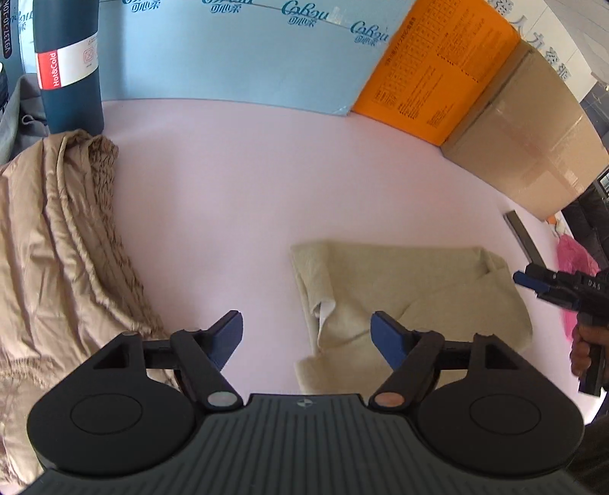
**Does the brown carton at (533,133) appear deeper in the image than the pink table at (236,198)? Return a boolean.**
true

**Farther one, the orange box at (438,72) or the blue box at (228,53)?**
the orange box

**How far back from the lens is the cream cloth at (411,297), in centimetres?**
26.3 cm

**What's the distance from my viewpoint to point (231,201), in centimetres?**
25.1 cm

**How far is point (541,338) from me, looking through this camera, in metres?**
0.324 m

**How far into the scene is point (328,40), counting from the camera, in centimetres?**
27.7 cm

